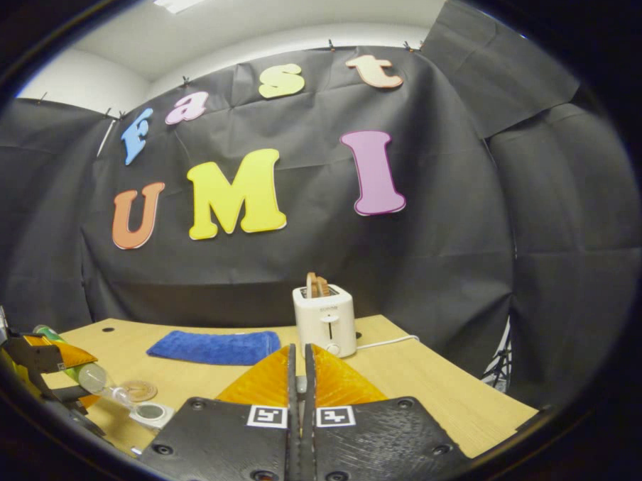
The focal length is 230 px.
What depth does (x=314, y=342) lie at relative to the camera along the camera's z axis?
42.1 cm

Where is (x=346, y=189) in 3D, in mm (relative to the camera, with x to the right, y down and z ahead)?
(77, -170, 661)

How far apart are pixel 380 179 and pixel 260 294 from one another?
0.528m

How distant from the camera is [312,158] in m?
0.690

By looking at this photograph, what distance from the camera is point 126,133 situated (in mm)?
766

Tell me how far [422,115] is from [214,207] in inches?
30.22

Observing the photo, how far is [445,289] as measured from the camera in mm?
603

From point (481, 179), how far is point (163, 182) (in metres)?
1.082

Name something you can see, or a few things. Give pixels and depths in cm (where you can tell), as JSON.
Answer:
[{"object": "tilted bottle", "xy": [81, 373]}, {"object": "coaster", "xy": [139, 391], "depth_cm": 23.9}]

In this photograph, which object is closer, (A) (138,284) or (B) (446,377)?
(B) (446,377)

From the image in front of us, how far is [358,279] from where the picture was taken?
2.231ft

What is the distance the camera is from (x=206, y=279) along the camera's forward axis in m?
0.688

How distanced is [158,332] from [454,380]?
0.865 metres

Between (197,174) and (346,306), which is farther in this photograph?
(197,174)

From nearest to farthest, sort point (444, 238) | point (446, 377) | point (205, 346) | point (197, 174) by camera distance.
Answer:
point (446, 377) < point (205, 346) < point (444, 238) < point (197, 174)

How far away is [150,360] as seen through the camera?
387 millimetres

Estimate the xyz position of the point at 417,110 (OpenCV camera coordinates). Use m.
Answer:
(0.326, -0.491, 0.614)

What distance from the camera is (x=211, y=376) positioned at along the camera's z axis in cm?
36.2
